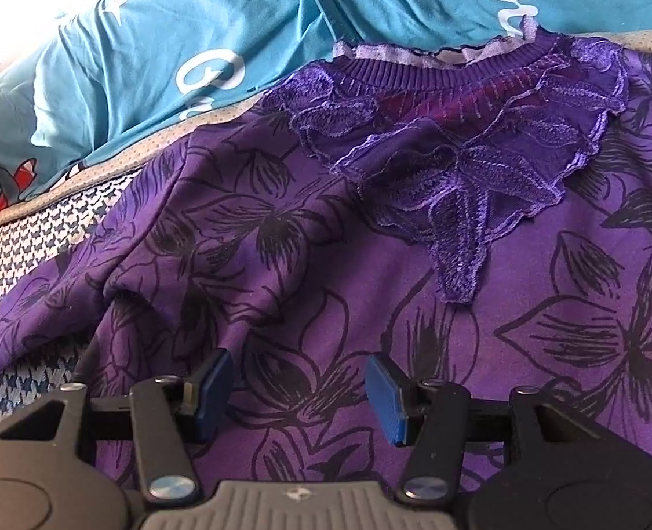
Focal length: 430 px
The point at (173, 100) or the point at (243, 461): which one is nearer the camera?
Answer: The point at (243, 461), by the look of it.
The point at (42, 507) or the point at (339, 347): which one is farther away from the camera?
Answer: The point at (339, 347) is deeper.
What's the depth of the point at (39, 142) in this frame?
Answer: I'd estimate 17.5 in.
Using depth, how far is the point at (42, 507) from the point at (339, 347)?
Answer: Somewhere around 6.3 in.
